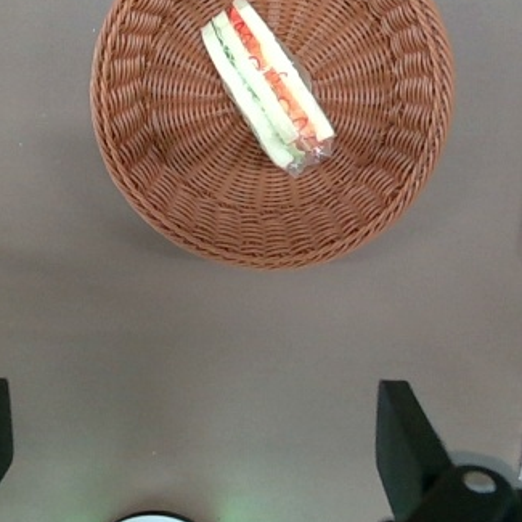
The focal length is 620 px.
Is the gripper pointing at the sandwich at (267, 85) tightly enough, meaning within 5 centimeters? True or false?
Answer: False
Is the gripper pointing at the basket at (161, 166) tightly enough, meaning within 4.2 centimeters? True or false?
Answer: False
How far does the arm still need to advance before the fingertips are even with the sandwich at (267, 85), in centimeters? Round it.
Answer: Approx. 31 centimeters.
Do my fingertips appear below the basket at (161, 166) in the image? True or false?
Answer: True.
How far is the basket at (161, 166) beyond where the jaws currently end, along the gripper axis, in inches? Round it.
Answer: 16 inches or so.
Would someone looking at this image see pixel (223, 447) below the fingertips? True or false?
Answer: True.
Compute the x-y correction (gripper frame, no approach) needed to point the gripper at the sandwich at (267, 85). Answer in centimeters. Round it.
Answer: Shift 3 centimeters right and 8 centimeters up.
